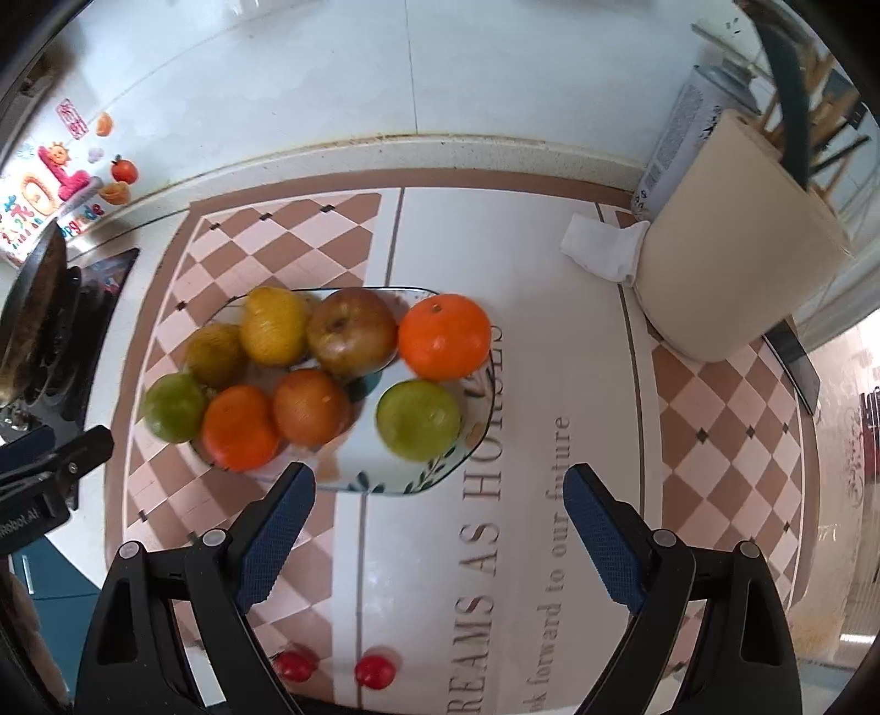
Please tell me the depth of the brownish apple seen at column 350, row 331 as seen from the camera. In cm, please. Estimated at 21.4 centimeters.
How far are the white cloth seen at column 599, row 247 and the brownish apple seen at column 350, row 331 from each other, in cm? It's about 25.2 centimeters.
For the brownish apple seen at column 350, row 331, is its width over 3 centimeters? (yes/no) Yes
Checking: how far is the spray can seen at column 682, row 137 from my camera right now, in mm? Approximately 198 millimeters.
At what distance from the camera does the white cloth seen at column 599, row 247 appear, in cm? About 29.5 centimeters from the camera.
